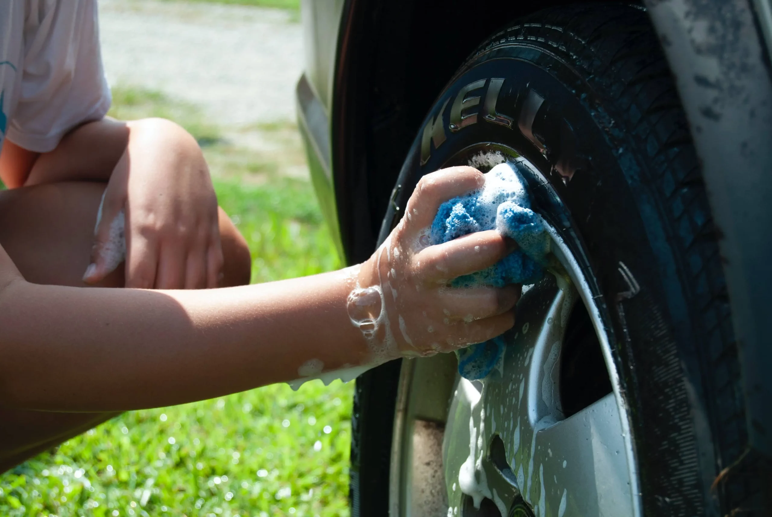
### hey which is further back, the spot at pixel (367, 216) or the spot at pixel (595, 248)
The farther one is the spot at pixel (367, 216).

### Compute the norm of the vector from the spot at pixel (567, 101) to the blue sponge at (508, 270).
approx 10.0 cm

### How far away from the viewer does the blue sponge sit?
The depth is 67.9 cm.

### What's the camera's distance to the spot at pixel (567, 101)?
64.5 cm, roughly.

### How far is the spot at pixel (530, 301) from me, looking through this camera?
Roughly 72.2 cm.

